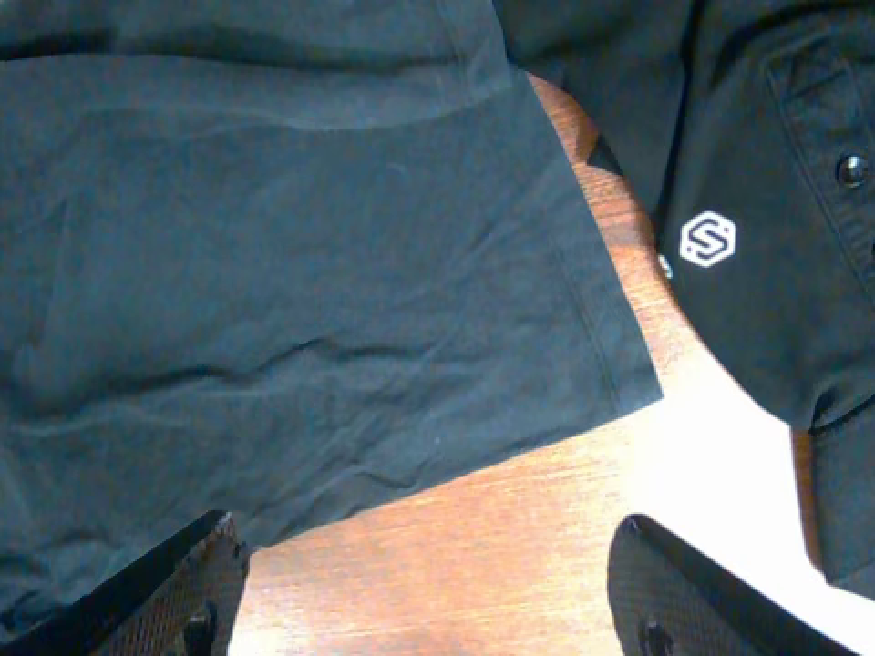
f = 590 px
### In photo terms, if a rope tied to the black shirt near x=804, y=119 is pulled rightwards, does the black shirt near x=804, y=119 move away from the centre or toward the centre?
Away from the centre.

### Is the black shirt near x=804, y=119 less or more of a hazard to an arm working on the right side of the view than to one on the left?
More.

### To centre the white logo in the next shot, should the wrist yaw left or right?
Right.

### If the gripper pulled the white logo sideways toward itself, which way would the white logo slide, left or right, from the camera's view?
Left.

